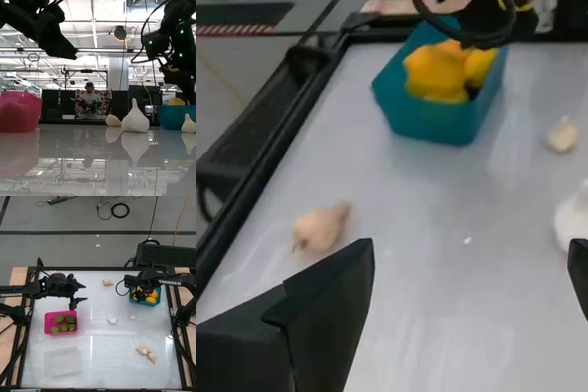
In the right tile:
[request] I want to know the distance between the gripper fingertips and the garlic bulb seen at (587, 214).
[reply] The garlic bulb seen at (587, 214) is 0.213 m away.
